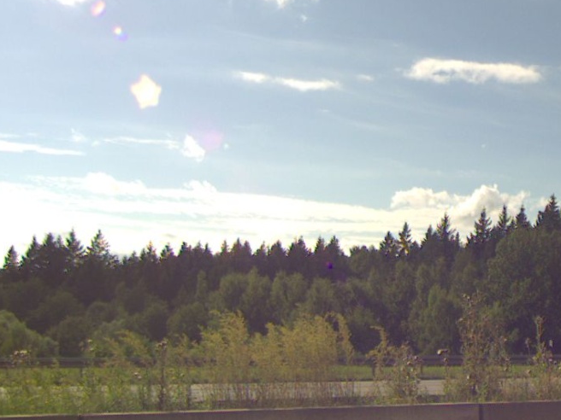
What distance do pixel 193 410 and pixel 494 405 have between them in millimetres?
2870

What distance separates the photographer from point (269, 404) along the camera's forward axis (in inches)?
291

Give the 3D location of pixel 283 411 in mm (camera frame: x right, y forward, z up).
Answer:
(23, 6621, -1534)

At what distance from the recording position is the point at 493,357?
27.5ft

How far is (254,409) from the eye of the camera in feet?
21.4

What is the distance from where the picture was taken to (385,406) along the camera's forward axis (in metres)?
6.97

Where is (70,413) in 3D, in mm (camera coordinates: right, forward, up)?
(-1447, 5957, -1369)

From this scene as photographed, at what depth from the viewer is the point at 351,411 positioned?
6841mm

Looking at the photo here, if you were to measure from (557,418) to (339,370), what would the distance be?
2208 mm

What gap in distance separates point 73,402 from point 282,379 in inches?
68.2

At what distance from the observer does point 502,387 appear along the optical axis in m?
7.87

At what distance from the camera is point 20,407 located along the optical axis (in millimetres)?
6564

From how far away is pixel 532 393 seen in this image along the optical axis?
8.46 meters

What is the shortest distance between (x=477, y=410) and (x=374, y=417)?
1.09 meters

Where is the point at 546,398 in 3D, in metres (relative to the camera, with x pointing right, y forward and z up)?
(2.56, 7.73, -1.72)

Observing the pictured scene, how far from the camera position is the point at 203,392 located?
7.62 metres
